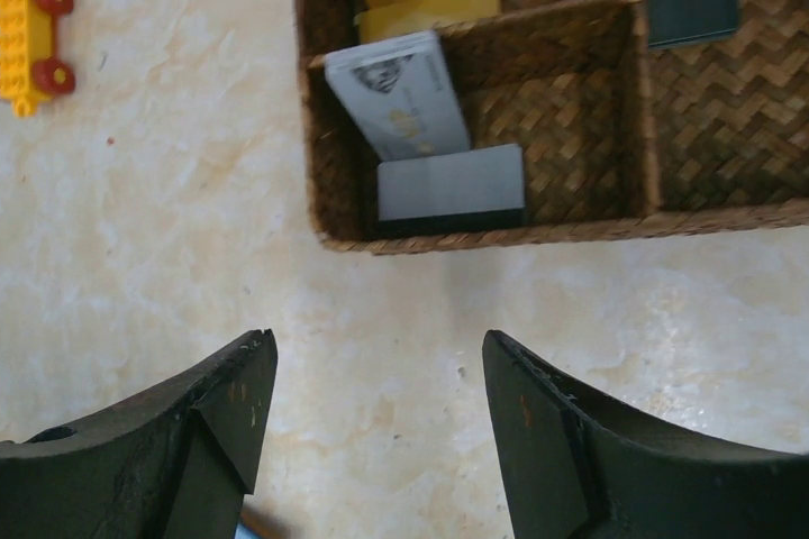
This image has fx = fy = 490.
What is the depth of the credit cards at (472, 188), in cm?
28.5
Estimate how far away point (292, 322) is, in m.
0.33
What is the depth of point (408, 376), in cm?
30.4
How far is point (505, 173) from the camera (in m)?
0.28
